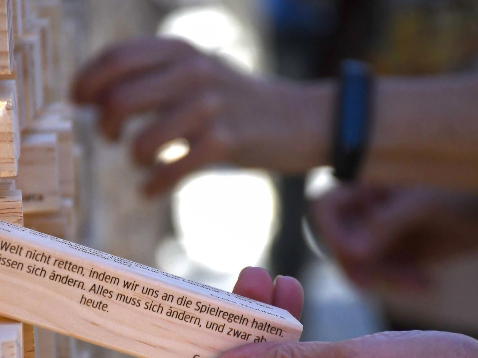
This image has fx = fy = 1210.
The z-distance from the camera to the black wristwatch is 63.3 centimeters.
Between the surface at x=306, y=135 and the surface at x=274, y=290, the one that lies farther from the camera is the surface at x=306, y=135.
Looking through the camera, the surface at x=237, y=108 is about 62.5 centimeters away.
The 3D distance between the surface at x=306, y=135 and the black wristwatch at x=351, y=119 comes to 2.6 centimeters.
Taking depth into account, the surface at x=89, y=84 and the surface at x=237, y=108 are 8.7 centimeters apart.
